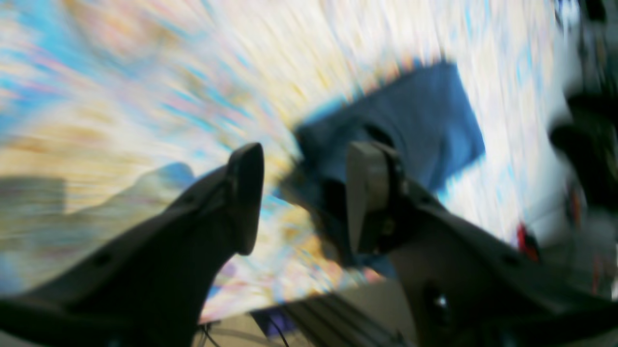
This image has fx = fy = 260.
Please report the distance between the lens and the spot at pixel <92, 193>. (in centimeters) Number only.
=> 14.5
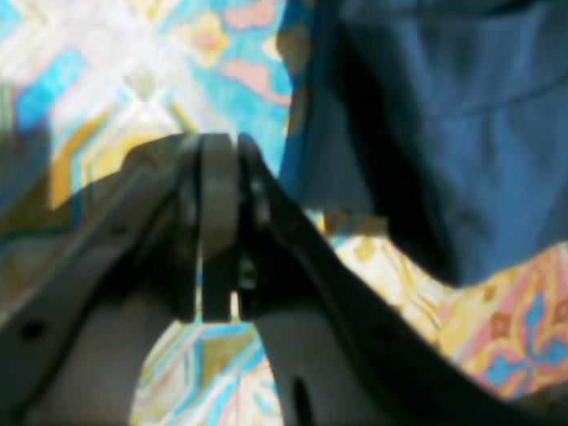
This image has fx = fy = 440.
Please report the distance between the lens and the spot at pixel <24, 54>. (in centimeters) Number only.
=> 8.6
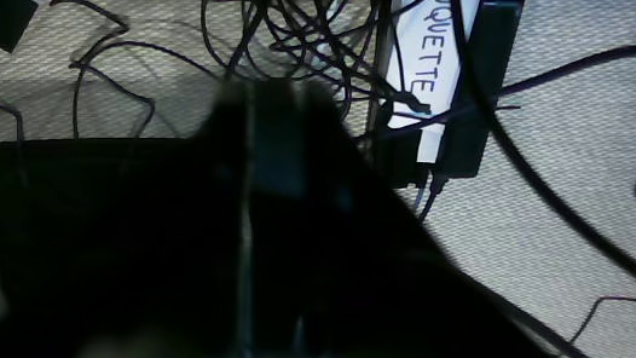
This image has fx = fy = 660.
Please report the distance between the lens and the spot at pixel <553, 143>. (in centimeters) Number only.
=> 75.6
